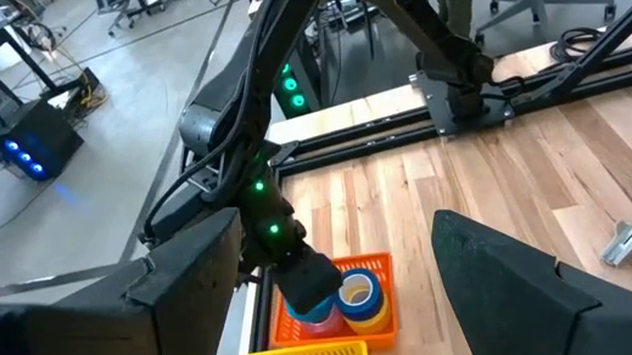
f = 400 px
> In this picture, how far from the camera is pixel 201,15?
Looks like 491 centimeters.
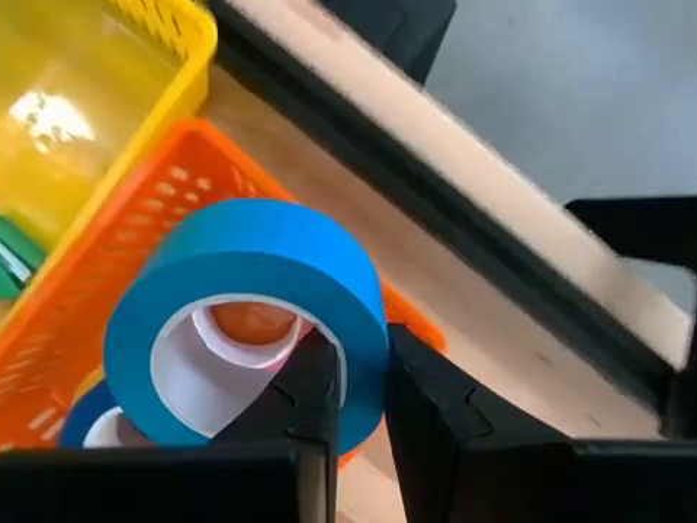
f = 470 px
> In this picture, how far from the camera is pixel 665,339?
Looks like 20 centimeters.
